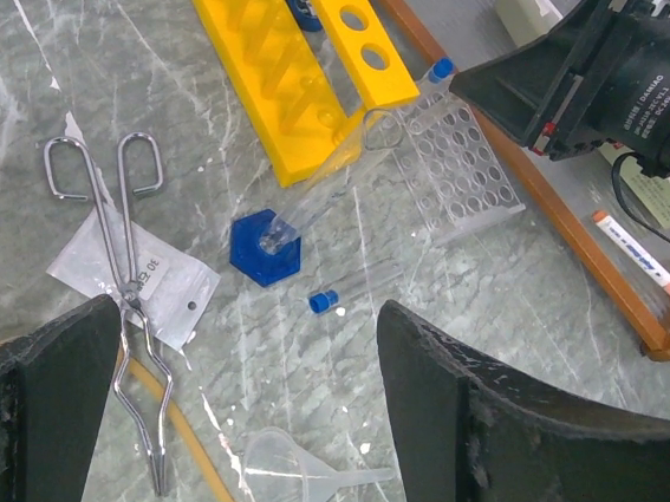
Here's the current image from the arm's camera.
Operator: Facing the camera, which way do I nudge the tiny blue cap seen at x=323, y=299 so it gets nearer the white packet seen at x=176, y=278, my left or right? Answer in JSON.
Robot: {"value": "right"}
Operator: Filling the blank in 'the tiny blue cap seen at x=323, y=299 is to the ___ of the white packet seen at x=176, y=278', which word makes it false, left or right? Answer in JSON.
Robot: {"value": "left"}
